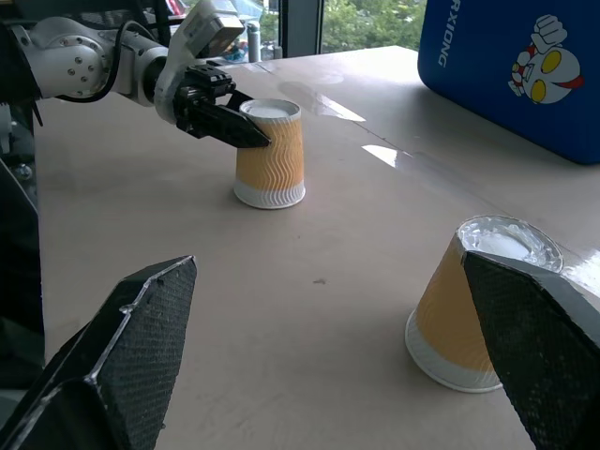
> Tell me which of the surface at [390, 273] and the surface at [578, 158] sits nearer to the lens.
the surface at [390, 273]
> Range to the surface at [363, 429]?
7.7 inches
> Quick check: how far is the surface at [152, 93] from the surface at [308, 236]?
8.0 inches
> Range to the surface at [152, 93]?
13.8 inches
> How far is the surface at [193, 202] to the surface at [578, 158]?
18.0 inches
